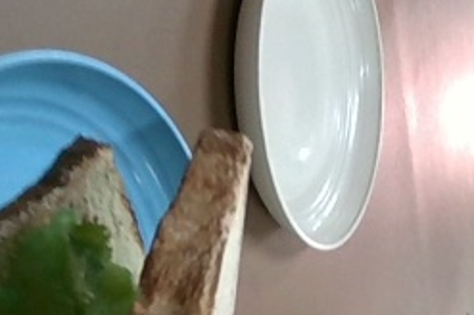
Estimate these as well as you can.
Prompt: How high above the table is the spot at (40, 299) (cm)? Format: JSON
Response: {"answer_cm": 3.2}

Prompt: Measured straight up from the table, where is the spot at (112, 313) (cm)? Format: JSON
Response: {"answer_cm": 4.5}

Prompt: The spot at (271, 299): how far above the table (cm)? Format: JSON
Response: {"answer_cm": 0.0}

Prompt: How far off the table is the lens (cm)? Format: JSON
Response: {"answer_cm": 19.0}

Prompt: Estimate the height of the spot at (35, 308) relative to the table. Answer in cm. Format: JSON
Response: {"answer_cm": 3.3}

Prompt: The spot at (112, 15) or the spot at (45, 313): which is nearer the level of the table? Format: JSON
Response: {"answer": "spot at (112, 15)"}

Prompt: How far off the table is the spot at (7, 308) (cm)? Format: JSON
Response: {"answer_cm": 3.0}

